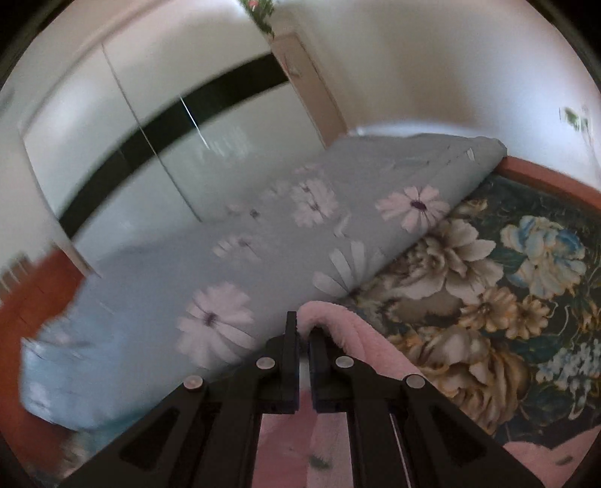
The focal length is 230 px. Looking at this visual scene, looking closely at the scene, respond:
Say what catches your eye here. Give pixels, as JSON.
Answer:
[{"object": "pink garment", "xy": [349, 334]}]

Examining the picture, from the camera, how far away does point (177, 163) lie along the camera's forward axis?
126.8 cm

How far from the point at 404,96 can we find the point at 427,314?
215.4 centimetres

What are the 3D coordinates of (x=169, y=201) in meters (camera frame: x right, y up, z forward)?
(-0.850, 0.382, 1.351)

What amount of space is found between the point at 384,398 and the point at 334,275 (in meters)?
0.321

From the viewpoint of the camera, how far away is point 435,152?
0.486 metres

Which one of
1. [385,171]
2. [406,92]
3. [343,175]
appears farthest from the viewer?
[406,92]

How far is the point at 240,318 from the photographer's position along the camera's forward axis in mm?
395

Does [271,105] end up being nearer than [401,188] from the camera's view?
No

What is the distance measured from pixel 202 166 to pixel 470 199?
1438mm

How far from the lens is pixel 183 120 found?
115.7 centimetres

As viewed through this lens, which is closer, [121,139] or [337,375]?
[337,375]

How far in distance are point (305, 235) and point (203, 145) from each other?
46.68 inches

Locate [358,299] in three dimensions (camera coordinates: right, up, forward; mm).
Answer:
(106, -71, 380)

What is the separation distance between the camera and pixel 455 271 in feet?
1.035

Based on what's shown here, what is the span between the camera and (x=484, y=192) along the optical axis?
15.49 inches

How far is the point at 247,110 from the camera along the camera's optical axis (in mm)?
1249

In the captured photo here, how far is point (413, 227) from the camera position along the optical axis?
379mm
